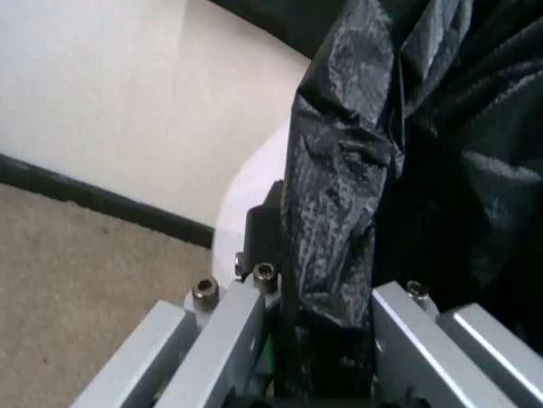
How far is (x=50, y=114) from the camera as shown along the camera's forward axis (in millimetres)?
473

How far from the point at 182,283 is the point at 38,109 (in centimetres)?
34.6

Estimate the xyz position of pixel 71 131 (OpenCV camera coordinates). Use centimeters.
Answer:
(-34.4, -9.3, 49.6)

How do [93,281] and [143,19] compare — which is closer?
[143,19]

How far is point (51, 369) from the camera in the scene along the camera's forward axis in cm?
44.3

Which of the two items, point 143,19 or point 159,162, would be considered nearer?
point 143,19

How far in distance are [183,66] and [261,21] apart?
0.438 ft

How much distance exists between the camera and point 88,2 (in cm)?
38.7

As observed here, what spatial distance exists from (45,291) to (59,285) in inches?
0.85

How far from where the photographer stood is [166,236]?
0.658 metres

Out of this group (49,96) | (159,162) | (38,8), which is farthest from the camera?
(159,162)

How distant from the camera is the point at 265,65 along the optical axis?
461mm

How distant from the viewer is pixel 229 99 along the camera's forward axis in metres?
0.490

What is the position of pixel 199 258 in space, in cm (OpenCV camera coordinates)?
(-16.5, 9.5, 67.6)

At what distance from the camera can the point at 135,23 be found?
40.7 cm

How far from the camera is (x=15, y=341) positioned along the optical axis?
17.19 inches

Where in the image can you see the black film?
[339, 254]

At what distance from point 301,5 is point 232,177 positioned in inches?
10.94
